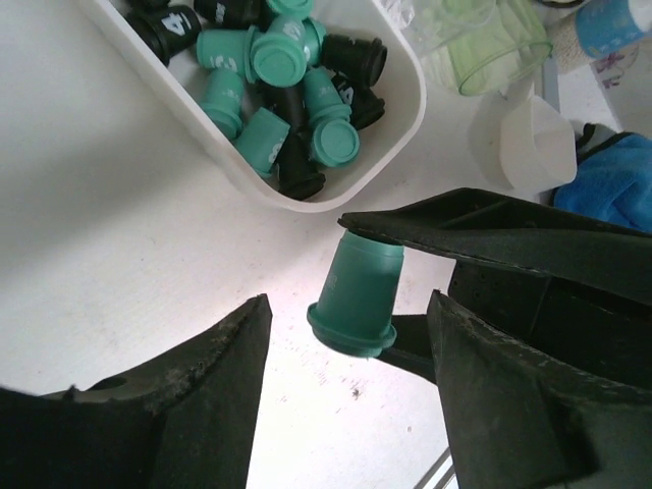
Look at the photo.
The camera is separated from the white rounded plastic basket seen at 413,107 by 297 mm.
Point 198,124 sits 234 mm from the camera.
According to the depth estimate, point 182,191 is 277 mm from the camera.
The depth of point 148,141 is 269 mm.
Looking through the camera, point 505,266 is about 147 mm away.
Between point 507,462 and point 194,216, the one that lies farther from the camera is point 194,216.
